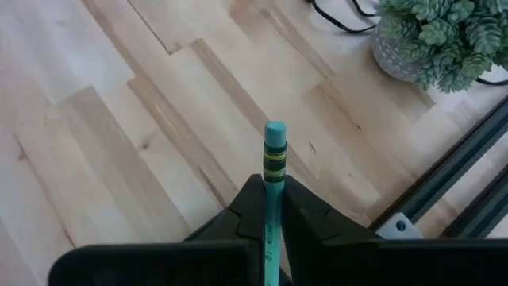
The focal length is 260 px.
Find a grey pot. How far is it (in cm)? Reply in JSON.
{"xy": [402, 70], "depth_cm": 27.7}
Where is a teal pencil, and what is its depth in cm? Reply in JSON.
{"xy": [275, 146], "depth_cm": 9.1}
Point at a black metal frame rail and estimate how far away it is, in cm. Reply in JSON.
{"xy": [440, 178], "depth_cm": 26.2}
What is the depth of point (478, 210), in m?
0.26
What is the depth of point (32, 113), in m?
0.27
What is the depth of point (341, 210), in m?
0.27
